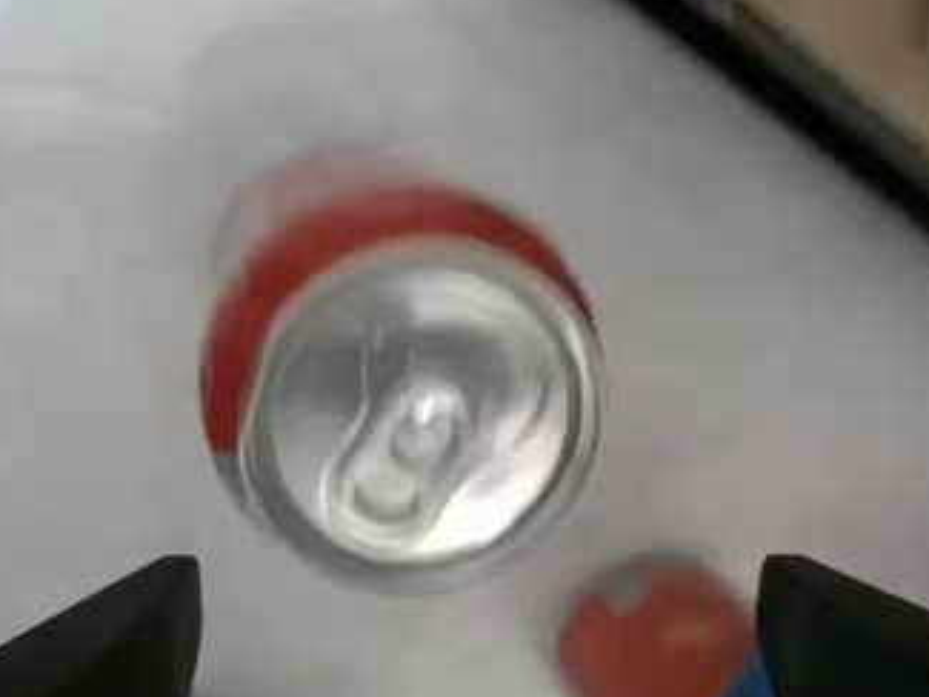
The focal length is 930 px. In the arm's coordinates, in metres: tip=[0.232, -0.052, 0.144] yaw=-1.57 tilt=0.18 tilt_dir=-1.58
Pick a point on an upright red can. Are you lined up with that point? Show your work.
Upright red can: at (407, 398)
Where the gripper would land: (421, 499)
Offset right in the picture: about -0.002 m
Offset up in the picture: about 0.015 m
Picture right, in the arm's axes = (cos(yaw), sin(yaw)) = (cos(-1.57), sin(-1.57)) = (0.001, -1.000)
Picture up, in the arm's axes = (-sin(yaw), cos(yaw)) = (1.000, 0.001)
Move = offset right * picture right + offset up * picture up = -0.002 * (0.001, -1.000) + 0.015 * (1.000, 0.001) = (0.015, 0.002) m
Goal = tip + move = (0.232, -0.052) + (0.015, 0.002) = (0.247, -0.050) m
Distance to move = sqrt(0.015^2 + 0.002^2) = 0.015 m
Lined up (within 0.02 m)? 0.015 < 0.02, so yes
